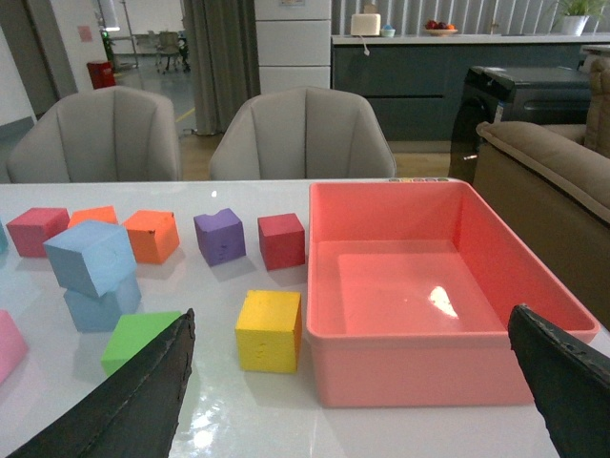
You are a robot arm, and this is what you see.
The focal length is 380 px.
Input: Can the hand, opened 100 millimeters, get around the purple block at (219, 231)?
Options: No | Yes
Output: Yes
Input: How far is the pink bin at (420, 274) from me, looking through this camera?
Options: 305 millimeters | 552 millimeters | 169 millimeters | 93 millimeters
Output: 552 millimeters
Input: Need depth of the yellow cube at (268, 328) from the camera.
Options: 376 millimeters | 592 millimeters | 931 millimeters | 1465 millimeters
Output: 376 millimeters
